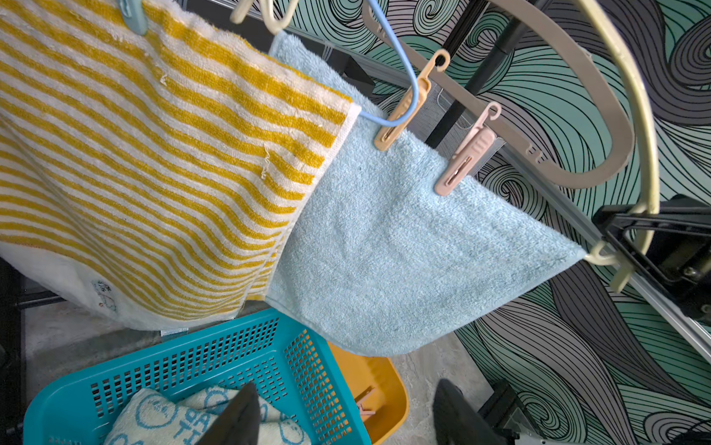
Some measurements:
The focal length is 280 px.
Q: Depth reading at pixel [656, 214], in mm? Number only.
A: 228
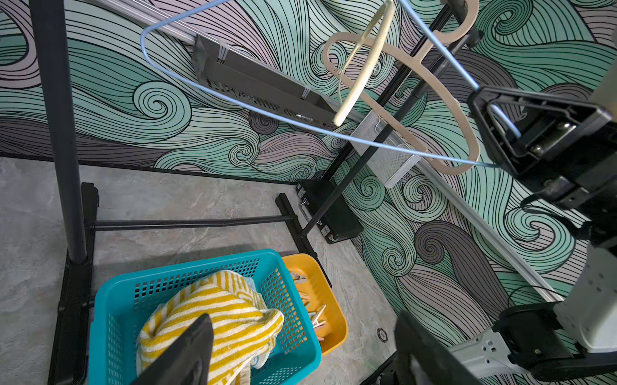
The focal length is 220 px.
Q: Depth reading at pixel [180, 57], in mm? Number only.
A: 540
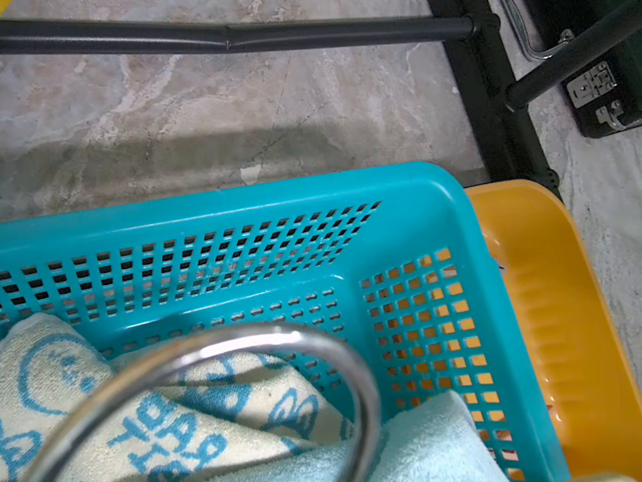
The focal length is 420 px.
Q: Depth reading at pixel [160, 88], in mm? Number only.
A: 310
